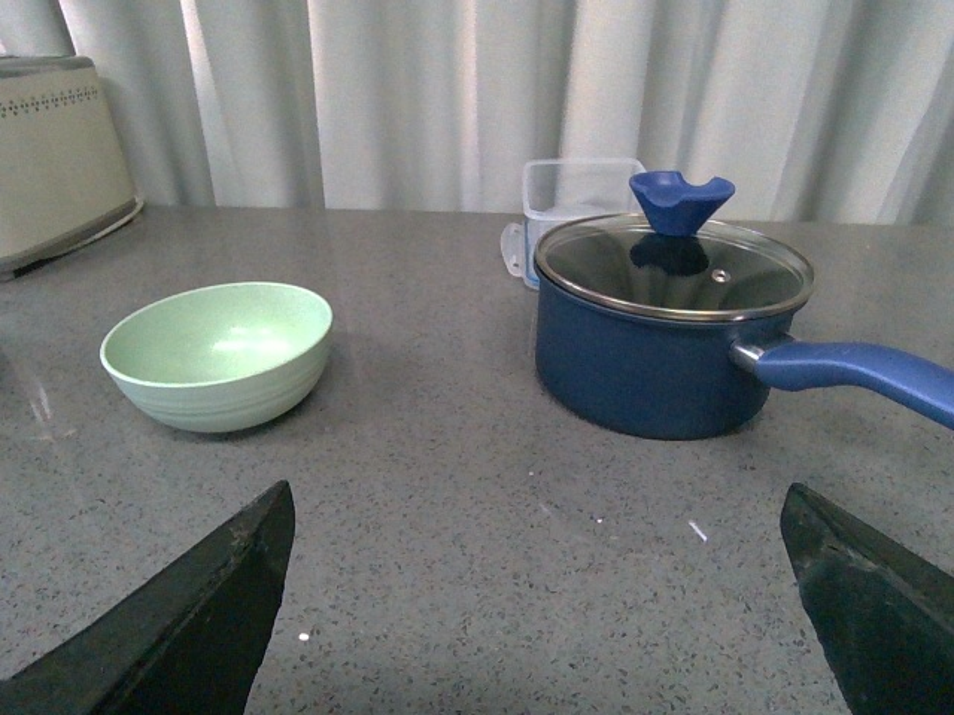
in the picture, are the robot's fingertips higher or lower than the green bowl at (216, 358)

lower

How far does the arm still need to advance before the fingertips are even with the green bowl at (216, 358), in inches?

~11.5 in

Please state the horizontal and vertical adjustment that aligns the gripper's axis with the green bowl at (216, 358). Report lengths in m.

left 0.195 m, then down 0.138 m

